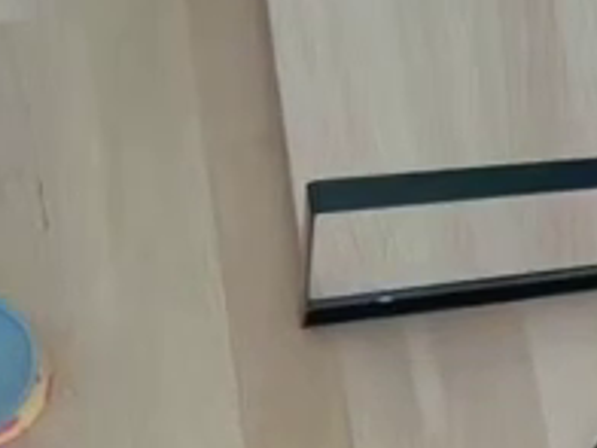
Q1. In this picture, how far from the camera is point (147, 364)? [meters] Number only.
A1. 0.480

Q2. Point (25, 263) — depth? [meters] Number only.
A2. 0.495

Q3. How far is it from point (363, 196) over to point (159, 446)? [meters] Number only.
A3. 0.202

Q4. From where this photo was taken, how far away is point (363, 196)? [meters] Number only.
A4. 0.317

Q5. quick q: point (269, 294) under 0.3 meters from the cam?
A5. no

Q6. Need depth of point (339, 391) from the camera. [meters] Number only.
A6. 0.475

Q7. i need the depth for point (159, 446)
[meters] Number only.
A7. 0.468

